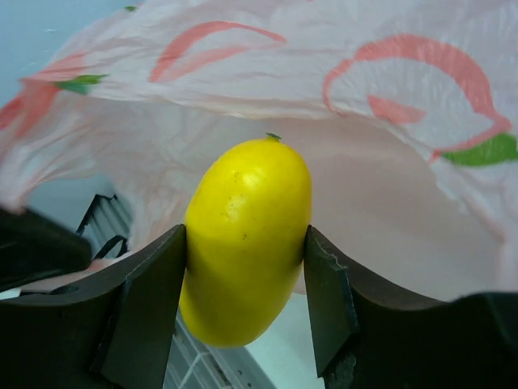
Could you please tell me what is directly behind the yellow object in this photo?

A whitish plastic bag with red and green printing is behind the yellow object.

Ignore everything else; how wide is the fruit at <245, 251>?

5.0 cm

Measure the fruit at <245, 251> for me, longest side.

9.4 cm

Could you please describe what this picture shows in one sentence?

A black gripper holds a shiny yellow fruit-shaped object with a small green tip in front of a whitish plastic bag with red and green printing.

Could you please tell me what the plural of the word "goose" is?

The plural of "goose" is "geese".

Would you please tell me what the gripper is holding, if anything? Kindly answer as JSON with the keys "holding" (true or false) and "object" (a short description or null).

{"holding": true, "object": "shiny yellow fruit-shaped object"}

